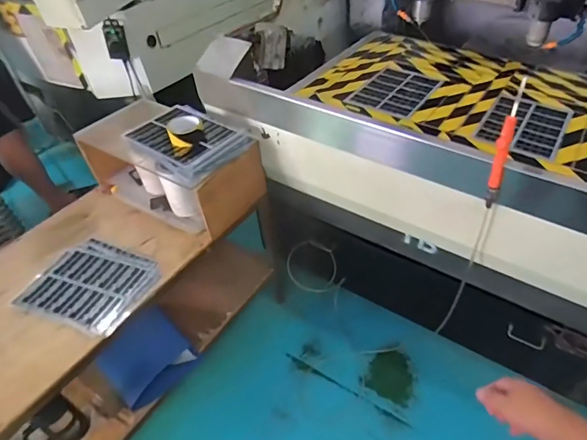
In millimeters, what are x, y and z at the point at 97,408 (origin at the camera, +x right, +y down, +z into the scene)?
(-556, 540, 1238)

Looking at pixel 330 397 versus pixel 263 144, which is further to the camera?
pixel 330 397

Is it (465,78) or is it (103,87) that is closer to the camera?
(465,78)

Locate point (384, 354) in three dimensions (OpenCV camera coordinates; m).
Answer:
(0.344, 0.505, 1.500)

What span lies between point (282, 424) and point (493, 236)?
97.7 centimetres

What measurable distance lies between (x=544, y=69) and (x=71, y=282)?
59.57 inches

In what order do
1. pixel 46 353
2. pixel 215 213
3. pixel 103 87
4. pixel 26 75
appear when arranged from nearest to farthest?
pixel 46 353
pixel 215 213
pixel 103 87
pixel 26 75

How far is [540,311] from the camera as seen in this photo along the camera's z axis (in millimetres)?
1071

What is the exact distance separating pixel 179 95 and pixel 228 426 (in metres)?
1.36

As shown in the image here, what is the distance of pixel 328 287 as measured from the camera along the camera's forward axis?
1593 millimetres

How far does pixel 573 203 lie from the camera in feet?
2.56

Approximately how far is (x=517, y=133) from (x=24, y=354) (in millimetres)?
1265

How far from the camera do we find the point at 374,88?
1.20 m

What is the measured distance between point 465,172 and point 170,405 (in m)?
1.12

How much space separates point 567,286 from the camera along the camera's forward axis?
86.3 cm

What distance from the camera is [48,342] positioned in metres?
0.98

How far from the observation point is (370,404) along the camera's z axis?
1385 millimetres

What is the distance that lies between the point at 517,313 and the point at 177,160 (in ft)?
3.46

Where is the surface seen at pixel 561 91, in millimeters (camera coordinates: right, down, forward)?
(804, -385, 1141)

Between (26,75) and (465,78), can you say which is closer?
(465,78)

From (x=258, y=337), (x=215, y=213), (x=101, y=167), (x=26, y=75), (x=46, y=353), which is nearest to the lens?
(x=46, y=353)

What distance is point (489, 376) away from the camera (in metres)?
1.39

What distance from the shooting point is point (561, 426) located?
473mm
